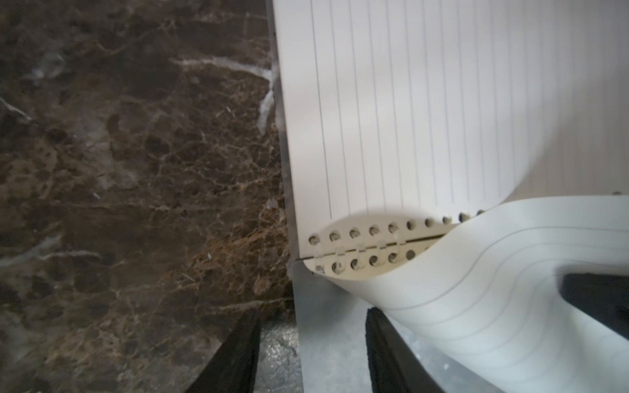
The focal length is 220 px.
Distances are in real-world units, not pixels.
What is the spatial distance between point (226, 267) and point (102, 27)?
11.3cm

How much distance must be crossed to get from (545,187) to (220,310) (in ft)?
0.58

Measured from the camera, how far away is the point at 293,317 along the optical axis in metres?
0.11

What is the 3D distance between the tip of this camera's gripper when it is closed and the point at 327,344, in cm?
2.7

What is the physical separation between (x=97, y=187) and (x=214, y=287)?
2.62 inches

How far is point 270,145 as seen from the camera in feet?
0.34

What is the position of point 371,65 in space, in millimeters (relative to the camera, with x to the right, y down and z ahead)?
(28, -59, 106)

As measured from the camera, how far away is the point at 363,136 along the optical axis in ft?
0.35

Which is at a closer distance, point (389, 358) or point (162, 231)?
point (389, 358)

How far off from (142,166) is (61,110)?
3.9cm

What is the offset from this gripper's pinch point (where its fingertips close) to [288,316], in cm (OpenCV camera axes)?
(-1.2, 0.6, 1.4)

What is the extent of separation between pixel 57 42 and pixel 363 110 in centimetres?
13.7

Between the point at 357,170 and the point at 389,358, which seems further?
the point at 357,170

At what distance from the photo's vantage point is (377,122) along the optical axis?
0.353ft

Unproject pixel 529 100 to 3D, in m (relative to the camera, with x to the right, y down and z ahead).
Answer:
(0.113, -0.046, 0.114)

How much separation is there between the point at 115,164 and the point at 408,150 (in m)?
0.14

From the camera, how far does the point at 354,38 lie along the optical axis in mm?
105

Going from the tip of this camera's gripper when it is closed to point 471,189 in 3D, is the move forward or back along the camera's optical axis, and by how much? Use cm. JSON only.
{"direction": "forward", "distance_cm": 1.8}

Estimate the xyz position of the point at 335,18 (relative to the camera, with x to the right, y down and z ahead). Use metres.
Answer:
(0.011, -0.078, 0.103)

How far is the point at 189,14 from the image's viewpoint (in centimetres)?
9.9

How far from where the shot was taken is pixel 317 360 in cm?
11.2

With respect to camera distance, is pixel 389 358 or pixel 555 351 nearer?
pixel 389 358

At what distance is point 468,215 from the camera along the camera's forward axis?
0.371 ft

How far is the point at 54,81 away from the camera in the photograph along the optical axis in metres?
0.10

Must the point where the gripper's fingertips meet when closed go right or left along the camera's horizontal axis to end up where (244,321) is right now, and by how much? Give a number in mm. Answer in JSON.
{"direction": "left", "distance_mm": 26}
